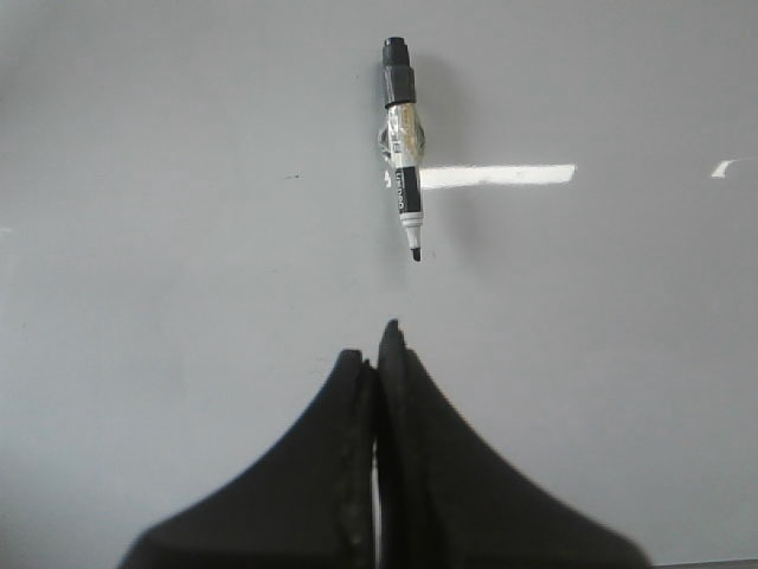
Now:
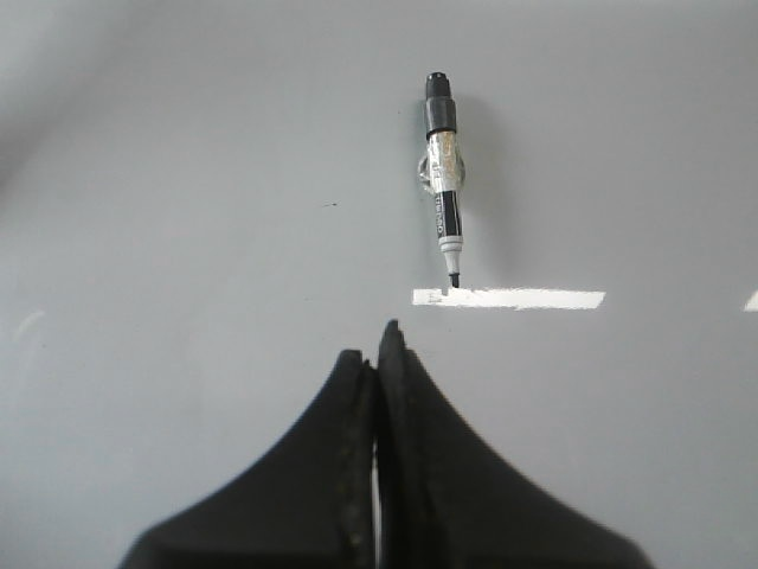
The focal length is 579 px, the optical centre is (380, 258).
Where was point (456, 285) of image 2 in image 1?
[418, 258]
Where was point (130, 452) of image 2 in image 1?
[116, 423]
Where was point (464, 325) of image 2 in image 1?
[426, 292]
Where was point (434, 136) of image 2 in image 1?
[392, 109]
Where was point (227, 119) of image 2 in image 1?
[176, 89]
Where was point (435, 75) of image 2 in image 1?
[393, 40]
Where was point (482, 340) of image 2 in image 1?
[443, 306]
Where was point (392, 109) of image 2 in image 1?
[349, 73]
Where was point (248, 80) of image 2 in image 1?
[194, 44]
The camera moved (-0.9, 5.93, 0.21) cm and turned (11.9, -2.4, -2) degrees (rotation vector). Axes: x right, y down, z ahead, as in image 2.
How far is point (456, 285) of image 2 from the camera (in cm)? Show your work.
Same point in image 1: (418, 258)
Lens distortion: small
With the camera's turn undone = (418, 258) rotated by (-11.9, 2.4, 2) degrees = (441, 382)
Shift in y = 382 - 285 = 97 px
Pixels from centre = 382 - 258 = 124 px
Depth = (focal length * move down - pixels from centre * move ahead) / shift = (579 * 5.93 - 124 * 0.21) / 97 = (3433.47 - 26.04) / 97 = 3407.43 / 97 = 35.1 cm
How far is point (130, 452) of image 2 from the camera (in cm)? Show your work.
Same point in image 1: (116, 423)
Lens distortion: small
With the camera's turn undone = (116, 423) rotated by (-11.9, 2.4, 2) degrees = (116, 549)
Shift in y = 549 - 452 = 97 px
Pixels from centre = 549 - 258 = 291 px
Depth = (focal length * move down - pixels from centre * move ahead) / shift = (579 * 5.93 - 291 * 0.21) / 97 = (3433.47 - 61.11) / 97 = 3372.36 / 97 = 34.8 cm
